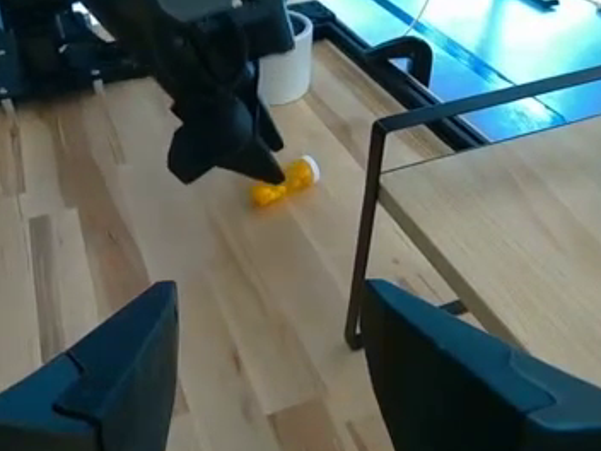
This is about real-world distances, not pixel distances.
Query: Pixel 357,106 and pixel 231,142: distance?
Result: 273 mm
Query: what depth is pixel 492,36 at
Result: 2709 mm
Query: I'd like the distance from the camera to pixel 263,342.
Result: 394 mm
